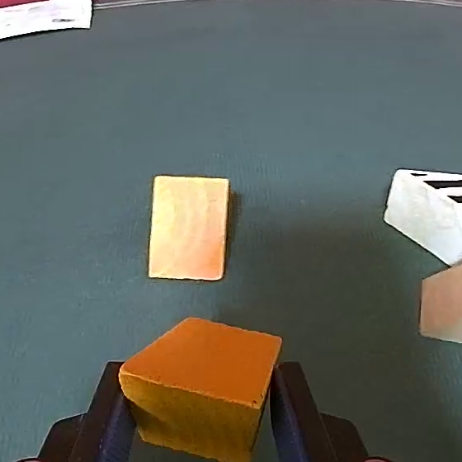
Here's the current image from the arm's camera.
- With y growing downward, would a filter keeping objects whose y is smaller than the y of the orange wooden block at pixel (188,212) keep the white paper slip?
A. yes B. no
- A. yes
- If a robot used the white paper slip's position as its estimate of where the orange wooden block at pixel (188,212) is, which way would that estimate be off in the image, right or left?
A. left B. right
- A. left
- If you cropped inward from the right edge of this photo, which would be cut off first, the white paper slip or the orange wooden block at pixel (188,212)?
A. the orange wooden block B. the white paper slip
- A. the orange wooden block
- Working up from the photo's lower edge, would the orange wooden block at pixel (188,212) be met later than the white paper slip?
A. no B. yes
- A. no
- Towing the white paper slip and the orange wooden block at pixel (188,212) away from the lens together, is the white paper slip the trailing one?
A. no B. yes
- A. no
